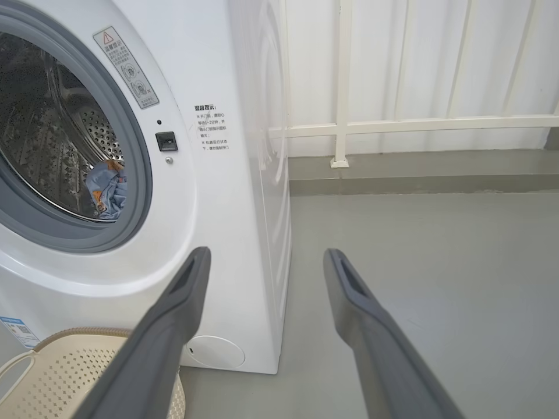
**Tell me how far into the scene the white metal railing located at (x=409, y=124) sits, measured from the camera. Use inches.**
about 40.4 inches

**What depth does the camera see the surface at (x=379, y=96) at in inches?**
about 40.0 inches

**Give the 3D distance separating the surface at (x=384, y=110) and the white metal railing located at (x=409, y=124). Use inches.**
about 4.0 inches

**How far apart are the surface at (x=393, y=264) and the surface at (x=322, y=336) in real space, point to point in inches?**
about 11.7 inches

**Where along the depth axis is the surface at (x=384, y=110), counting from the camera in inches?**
about 40.9 inches

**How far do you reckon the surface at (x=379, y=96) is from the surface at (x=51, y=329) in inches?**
about 44.4 inches

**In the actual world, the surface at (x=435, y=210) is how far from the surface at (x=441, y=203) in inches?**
about 2.5 inches

